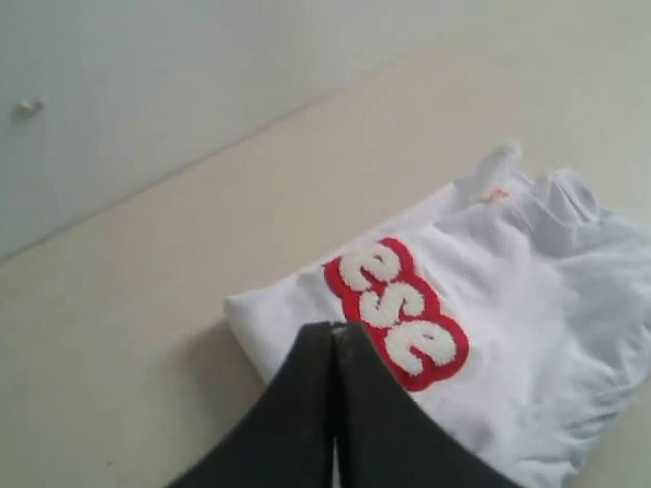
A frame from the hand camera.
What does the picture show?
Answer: A dark gripper is in front of a bunched white garment with a red patch reading "ese", lying on a plain beige surface.
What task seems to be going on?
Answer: The gripper seems to be handling or folding a white garment.
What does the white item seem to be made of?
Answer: Soft fabric
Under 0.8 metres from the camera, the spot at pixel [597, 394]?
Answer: Yep.
